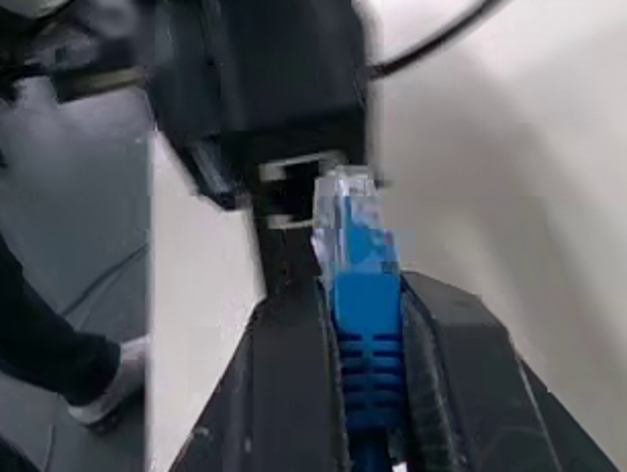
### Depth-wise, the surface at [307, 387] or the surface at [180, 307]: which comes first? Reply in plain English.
Of the two, the surface at [307, 387] and the surface at [180, 307], the one nearest the camera is the surface at [307, 387].

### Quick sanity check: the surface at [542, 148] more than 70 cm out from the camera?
no

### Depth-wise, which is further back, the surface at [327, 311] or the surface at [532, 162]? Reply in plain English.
Between the surface at [327, 311] and the surface at [532, 162], the one lying at greater depth is the surface at [532, 162].

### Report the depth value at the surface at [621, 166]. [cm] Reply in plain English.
Seen from the camera, the surface at [621, 166] lies at a depth of 26.7 cm.

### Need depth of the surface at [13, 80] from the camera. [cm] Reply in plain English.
Seen from the camera, the surface at [13, 80] lies at a depth of 30.7 cm.

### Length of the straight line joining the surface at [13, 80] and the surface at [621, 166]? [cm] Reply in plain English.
A string stretched from the surface at [13, 80] to the surface at [621, 166] would measure 22.4 cm.

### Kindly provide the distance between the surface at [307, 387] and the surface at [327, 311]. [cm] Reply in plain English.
The segment joining the surface at [307, 387] and the surface at [327, 311] has a length of 1.4 cm.

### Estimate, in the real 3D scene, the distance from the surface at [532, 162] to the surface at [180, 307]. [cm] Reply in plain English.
Between the surface at [532, 162] and the surface at [180, 307], the distance is 14.3 cm.

